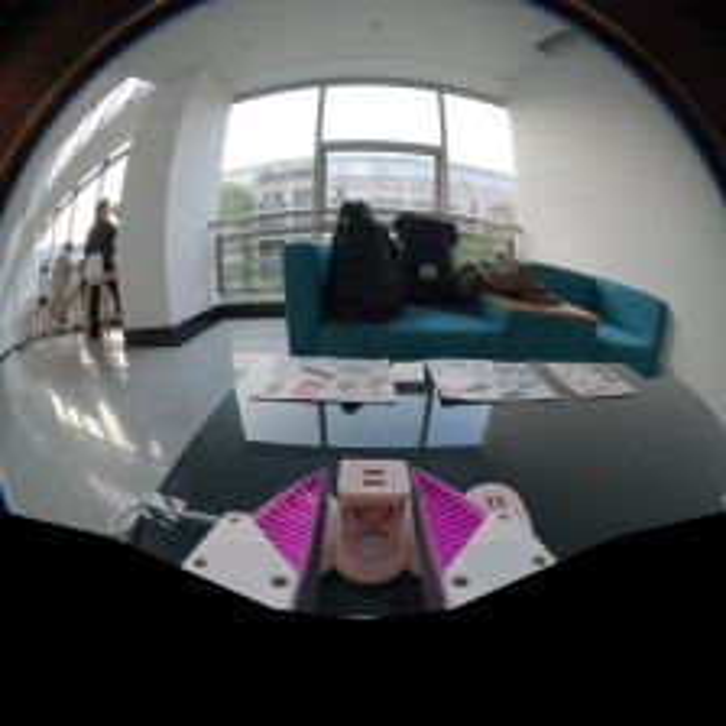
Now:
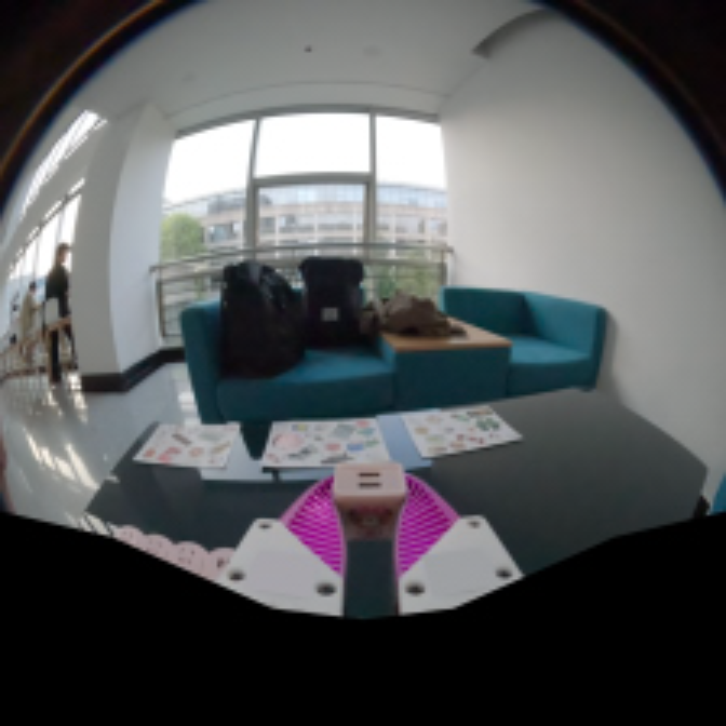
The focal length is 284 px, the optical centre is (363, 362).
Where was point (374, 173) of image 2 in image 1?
[445, 147]
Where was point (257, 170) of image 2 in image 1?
[325, 134]
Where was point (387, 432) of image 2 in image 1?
[541, 375]
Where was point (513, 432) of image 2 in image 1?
[630, 388]
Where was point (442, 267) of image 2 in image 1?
[510, 245]
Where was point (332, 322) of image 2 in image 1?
[430, 280]
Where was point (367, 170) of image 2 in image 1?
[438, 143]
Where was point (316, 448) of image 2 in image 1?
[488, 384]
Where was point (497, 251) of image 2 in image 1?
[567, 235]
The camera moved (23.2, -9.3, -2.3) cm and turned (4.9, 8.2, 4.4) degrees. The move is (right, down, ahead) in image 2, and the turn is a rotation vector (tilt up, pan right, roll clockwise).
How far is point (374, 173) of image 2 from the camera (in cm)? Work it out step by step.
In image 1: (445, 147)
Lens distortion: too large to triangulate
Depth: about 258.6 cm
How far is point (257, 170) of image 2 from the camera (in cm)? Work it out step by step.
In image 1: (325, 134)
Lens distortion: too large to triangulate
Depth: about 242.1 cm
